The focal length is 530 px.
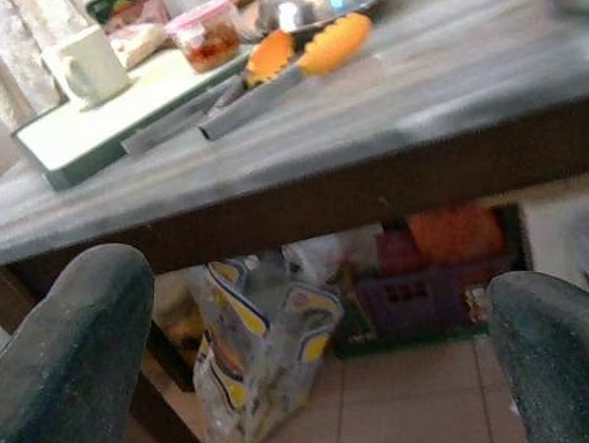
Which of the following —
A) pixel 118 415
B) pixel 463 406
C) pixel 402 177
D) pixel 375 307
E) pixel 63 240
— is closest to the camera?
pixel 118 415

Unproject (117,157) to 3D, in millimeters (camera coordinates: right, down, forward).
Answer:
(-178, -64, 525)

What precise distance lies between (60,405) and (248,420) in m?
1.006

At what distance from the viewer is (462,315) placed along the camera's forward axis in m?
1.056

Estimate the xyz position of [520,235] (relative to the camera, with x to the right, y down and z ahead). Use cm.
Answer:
(40.9, 2.6, 94.9)

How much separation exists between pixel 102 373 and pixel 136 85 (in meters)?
0.689

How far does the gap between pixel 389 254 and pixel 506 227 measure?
0.716 feet

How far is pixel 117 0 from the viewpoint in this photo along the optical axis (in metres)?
0.872

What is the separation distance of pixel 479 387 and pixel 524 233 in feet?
0.983

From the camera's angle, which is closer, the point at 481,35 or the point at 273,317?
the point at 481,35

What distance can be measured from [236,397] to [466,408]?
0.435m

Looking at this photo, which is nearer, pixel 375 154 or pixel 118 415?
pixel 118 415

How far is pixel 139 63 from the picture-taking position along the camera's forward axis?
833 millimetres

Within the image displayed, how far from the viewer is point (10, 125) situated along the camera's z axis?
1.101 m

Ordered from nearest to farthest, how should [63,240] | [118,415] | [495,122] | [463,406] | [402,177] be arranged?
1. [118,415]
2. [495,122]
3. [402,177]
4. [63,240]
5. [463,406]

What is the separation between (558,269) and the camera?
901 mm

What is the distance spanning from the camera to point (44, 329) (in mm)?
70

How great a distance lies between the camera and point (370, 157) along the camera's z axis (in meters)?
0.351

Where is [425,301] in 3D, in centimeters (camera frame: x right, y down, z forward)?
(26.2, 16.0, 104.5)

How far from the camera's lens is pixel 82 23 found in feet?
3.234

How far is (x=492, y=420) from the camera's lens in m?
0.905

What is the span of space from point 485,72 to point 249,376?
77.2 cm
